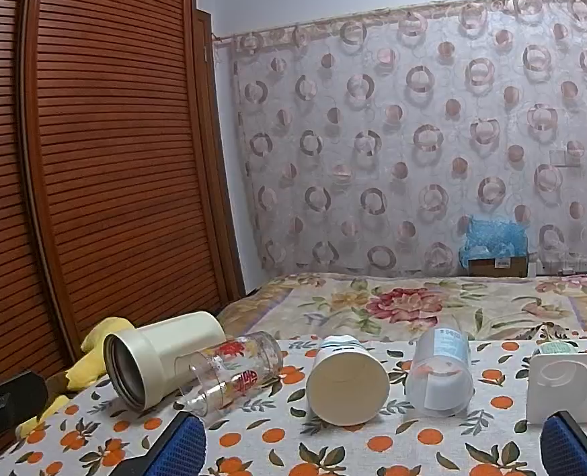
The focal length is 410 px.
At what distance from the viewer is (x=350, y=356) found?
1.079ft

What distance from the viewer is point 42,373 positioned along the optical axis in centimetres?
87.1

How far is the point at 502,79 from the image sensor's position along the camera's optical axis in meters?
1.86

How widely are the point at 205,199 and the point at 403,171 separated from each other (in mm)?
1141

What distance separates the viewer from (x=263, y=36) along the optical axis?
2.34 meters

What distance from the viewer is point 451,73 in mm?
1971

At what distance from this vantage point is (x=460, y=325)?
3.591ft

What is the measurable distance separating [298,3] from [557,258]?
2114mm

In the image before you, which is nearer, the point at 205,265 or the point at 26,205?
the point at 26,205

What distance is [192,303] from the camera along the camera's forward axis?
1416mm

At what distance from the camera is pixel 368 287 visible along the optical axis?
60.25 inches

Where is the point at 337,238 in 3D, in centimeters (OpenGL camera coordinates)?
(25.6, 0.0, -240.0)

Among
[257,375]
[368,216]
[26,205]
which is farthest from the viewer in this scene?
[368,216]

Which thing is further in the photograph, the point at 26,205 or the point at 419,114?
the point at 419,114

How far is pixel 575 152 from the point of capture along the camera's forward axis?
5.720 feet

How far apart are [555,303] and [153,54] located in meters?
1.57

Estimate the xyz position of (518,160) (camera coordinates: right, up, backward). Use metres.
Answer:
(1.146, 0.446, -1.911)

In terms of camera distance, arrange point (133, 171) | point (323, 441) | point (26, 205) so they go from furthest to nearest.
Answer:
point (133, 171) → point (26, 205) → point (323, 441)

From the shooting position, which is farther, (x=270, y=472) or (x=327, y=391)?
(x=327, y=391)

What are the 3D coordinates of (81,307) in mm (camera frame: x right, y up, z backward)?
(-568, -158, -980)

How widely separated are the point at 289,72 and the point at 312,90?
195 millimetres

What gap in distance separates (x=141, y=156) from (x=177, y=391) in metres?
0.97

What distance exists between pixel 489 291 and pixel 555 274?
91.0cm
